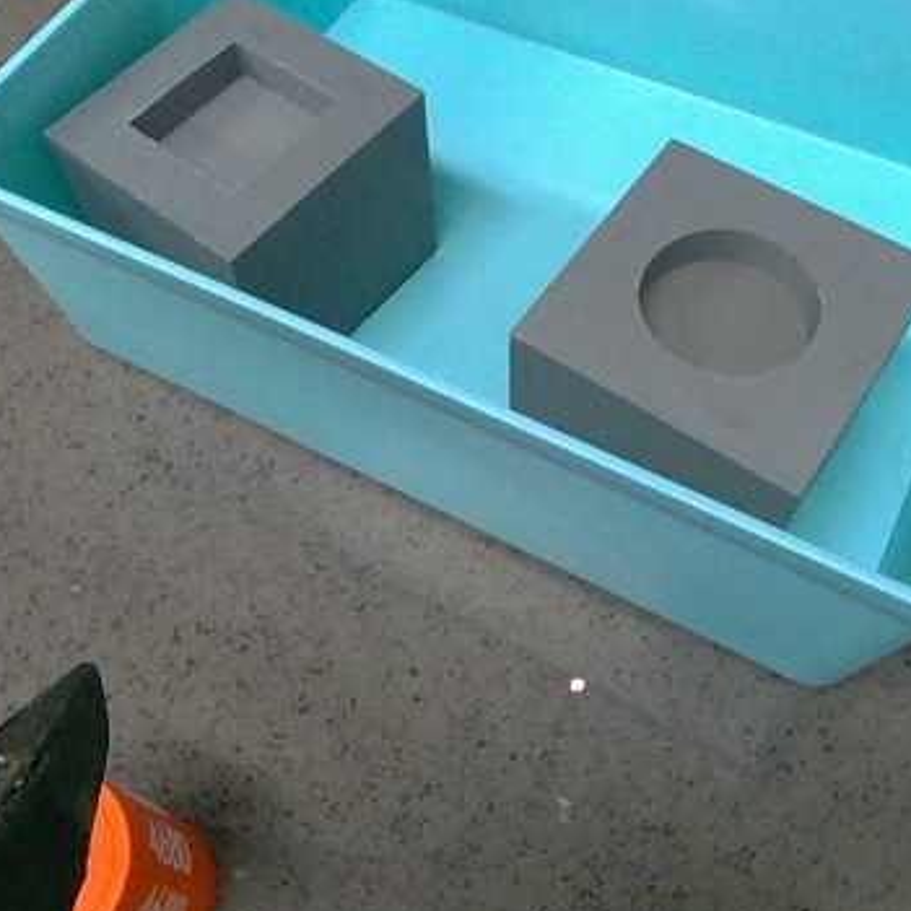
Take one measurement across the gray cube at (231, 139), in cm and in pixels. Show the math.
Physical size ≈ 12.6 cm
Endpoints: (113, 80), (434, 241)
Apparent size = √((434 - 113)² + (241 - 80)²) = 359 px
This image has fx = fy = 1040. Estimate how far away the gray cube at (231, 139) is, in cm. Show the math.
Distance = focal length · physical size / apparent size = 1040 · 12.6 / 359 = 36.5 cm
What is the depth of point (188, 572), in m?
0.350
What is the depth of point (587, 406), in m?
0.292
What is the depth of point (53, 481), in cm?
37.1
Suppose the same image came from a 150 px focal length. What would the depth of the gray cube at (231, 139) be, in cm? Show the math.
Distance = focal length · physical size / apparent size = 150 · 12.6 / 359 = 5.3 cm
